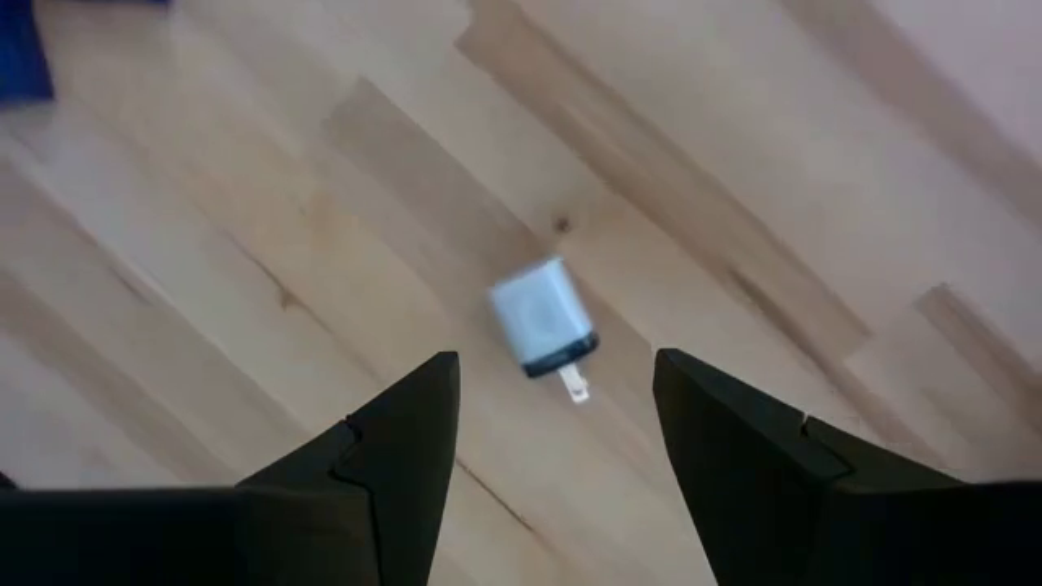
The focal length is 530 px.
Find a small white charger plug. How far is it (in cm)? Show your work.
Location: (546, 323)
Endpoints: (513, 354), (590, 318)
Apparent span = √((590 − 513)² + (354 − 318)²) = 85 px
Real span ≈ 2.9 cm
Depth = focal length × real span / apparent span = 530 × 2.9 / 85 = 18.1 cm
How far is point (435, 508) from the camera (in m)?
0.088
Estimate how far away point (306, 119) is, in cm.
20.5
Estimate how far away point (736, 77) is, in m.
0.179
